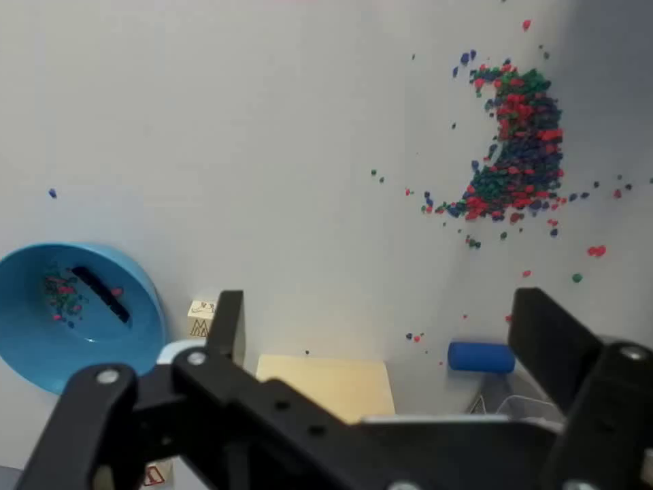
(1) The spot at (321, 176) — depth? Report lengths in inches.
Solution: approx. 18.0 inches
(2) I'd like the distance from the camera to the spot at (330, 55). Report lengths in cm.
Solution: approx. 41.3 centimetres
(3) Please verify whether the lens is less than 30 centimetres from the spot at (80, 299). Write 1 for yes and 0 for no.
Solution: 0
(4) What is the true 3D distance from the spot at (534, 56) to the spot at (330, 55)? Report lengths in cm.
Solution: approx. 16.2 centimetres
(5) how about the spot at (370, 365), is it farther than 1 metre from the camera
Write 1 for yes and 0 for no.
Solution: 0
